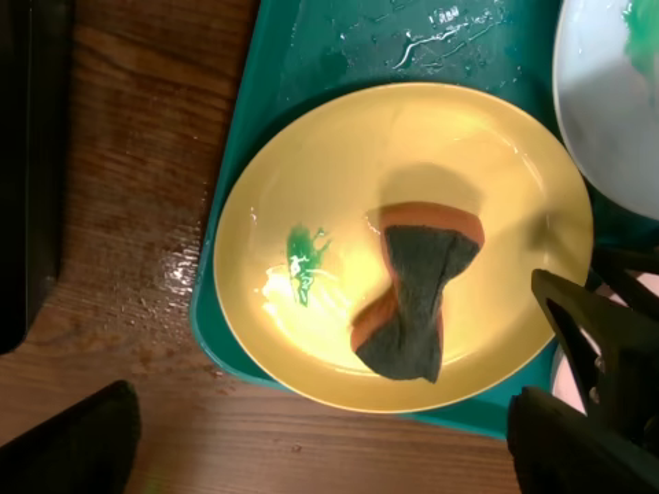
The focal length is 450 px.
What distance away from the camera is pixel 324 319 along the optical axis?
25.6 centimetres

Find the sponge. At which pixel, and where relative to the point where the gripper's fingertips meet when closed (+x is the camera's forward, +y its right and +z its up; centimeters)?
(413, 309), offset (12.4, 4.3, 0.3)

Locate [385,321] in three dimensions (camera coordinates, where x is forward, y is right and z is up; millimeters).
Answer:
(239, 30, -40)

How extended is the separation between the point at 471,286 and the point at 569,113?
0.327 feet

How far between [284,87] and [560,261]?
0.17 m

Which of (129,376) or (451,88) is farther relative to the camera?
(129,376)

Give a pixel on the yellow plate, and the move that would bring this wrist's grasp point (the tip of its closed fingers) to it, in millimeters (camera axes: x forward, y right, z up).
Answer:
(516, 179), offset (125, 94, 68)

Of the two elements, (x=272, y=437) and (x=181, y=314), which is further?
(x=272, y=437)

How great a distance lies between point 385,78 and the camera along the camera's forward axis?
20.1 centimetres

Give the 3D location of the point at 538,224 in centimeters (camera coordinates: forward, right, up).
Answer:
(23.0, 10.8, 1.2)

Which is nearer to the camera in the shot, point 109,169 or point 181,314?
point 109,169

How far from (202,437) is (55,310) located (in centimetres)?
12.7

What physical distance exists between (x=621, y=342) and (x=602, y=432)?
100 millimetres

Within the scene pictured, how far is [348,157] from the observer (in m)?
0.21

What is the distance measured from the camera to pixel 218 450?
309 millimetres

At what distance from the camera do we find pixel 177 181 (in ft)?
0.73

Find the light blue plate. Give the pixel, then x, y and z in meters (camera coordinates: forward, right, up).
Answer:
(654,137), at (0.215, 0.157, 0.053)

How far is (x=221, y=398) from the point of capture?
0.29 metres

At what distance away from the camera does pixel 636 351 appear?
146 millimetres

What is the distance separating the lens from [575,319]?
18.4 centimetres
